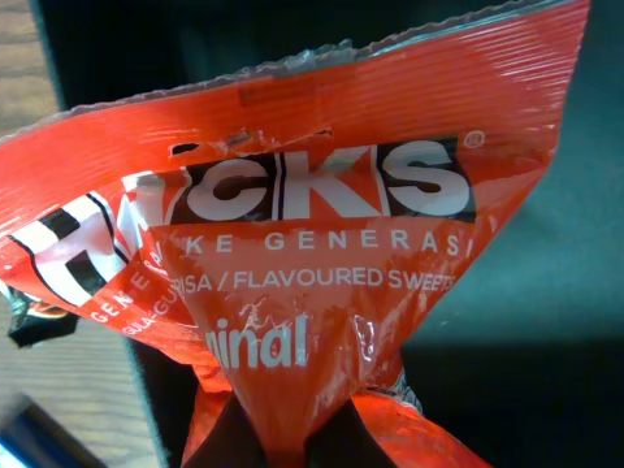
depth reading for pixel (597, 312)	171 millimetres
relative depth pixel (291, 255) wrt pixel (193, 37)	-81 millimetres
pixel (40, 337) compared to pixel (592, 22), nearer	pixel (592, 22)
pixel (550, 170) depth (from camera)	158 millimetres
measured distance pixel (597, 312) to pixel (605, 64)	93 millimetres
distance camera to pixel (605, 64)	146 millimetres
